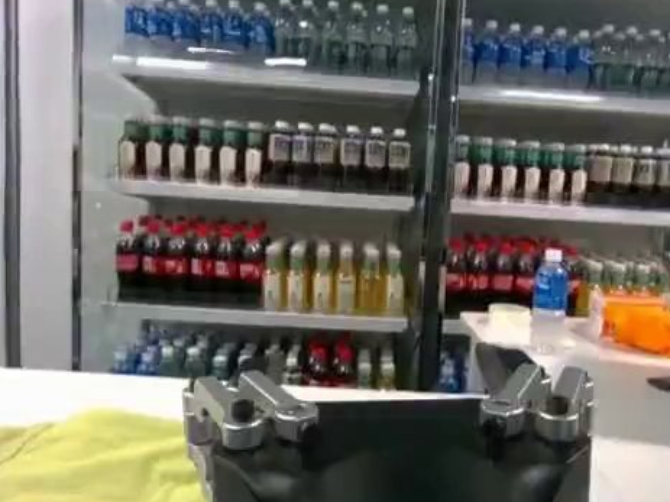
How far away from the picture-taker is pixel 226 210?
5.579 ft

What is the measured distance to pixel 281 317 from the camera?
4.566 feet

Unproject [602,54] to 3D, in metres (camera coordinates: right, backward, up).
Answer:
(0.812, -1.392, 0.597)

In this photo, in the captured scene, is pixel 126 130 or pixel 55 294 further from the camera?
pixel 55 294

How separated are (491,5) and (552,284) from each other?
0.990 m

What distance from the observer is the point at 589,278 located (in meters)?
1.392

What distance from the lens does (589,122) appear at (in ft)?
4.911

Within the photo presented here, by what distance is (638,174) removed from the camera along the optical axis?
137.6 centimetres

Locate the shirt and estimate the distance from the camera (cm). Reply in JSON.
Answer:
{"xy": [64, 462], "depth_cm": 47.4}

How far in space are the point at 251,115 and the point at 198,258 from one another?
0.553m

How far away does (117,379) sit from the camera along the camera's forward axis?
27.57 inches

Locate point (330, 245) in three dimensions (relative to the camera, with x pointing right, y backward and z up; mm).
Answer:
(-11, -1505, 18)

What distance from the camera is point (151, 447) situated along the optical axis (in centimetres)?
50.3

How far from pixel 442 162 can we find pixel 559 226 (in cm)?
63.8

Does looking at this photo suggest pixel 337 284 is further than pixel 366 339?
No

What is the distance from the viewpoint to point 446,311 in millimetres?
1378

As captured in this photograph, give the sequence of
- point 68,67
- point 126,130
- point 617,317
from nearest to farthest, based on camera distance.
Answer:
1. point 617,317
2. point 126,130
3. point 68,67

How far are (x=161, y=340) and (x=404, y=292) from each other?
796 mm
